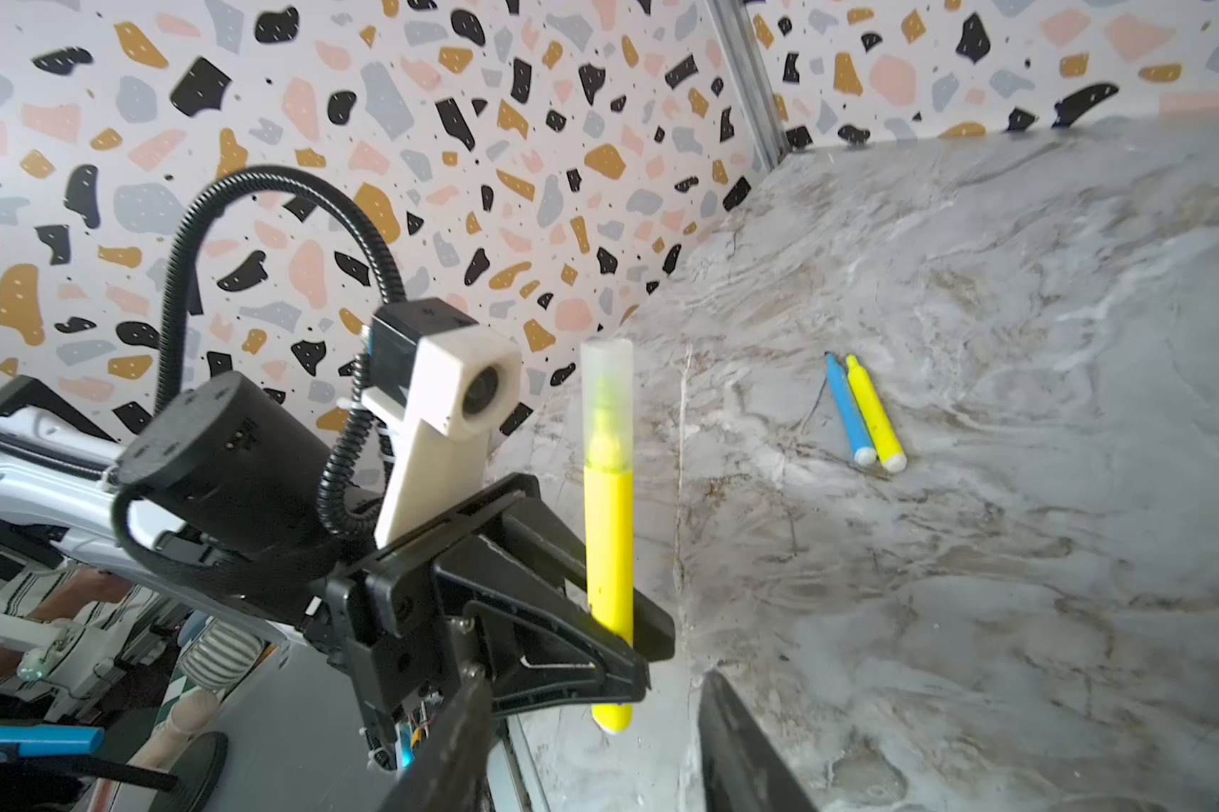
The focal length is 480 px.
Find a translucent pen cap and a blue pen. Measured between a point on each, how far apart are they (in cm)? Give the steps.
Translucent pen cap: at (606, 355), depth ≈ 13.5 cm
Blue pen: at (864, 453), depth ≈ 36.0 cm
Offset in the image plane ≈ 20.2 cm
Depth offset = 36.0 - 13.5 = 22.5 cm
Distance = √(offset in the image plane² + depth offset²) = √(20.2² + 22.5²) = 30.2 cm
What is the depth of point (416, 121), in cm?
58.2
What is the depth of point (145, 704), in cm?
98.1
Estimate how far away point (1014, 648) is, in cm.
25.7
